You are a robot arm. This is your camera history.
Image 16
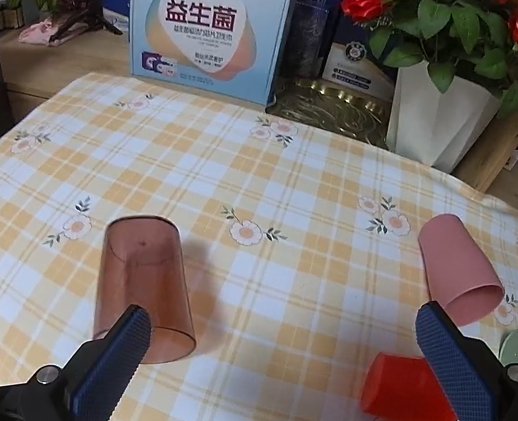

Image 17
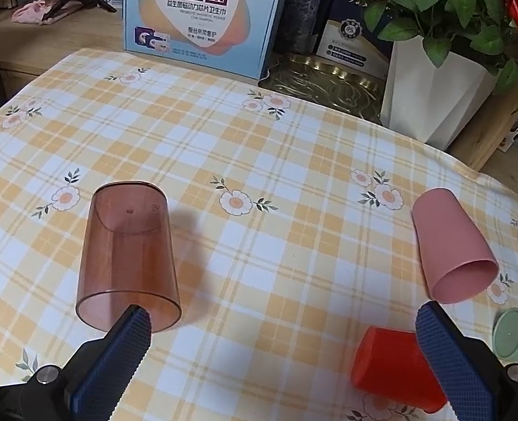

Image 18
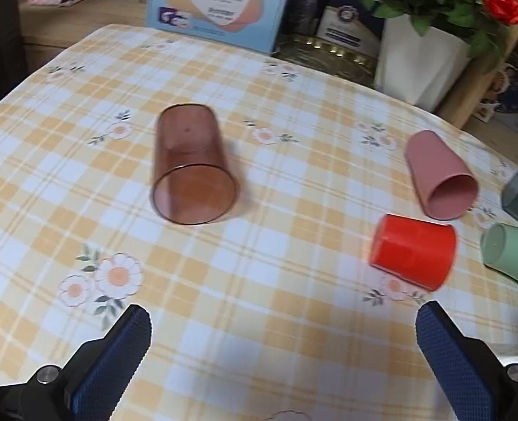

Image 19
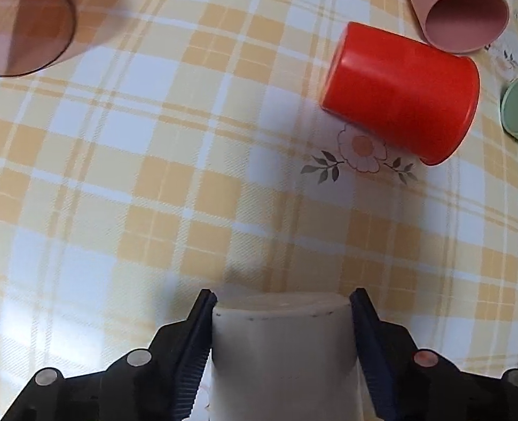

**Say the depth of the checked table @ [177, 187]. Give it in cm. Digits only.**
14.8

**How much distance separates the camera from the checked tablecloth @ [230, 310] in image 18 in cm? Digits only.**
24.1

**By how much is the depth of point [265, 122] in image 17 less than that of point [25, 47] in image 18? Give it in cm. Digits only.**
14.4

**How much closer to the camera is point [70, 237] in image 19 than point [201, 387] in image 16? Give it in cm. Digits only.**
7.9

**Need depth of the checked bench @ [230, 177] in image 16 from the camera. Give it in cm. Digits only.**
36.5

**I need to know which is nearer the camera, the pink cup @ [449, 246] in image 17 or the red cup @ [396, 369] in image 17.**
red cup

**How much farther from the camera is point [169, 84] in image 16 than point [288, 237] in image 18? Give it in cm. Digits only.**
25.3

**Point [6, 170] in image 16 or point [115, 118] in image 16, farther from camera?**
point [115, 118] in image 16

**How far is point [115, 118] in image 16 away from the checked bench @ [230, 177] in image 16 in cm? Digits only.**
19.2

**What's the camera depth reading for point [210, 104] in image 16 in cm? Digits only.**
46.2

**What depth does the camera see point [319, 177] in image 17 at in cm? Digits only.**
35.6

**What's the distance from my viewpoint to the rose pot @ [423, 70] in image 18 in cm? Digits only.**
44.7

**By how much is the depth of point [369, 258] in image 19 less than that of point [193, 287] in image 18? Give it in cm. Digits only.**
8.5

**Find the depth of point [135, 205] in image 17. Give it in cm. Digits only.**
21.6

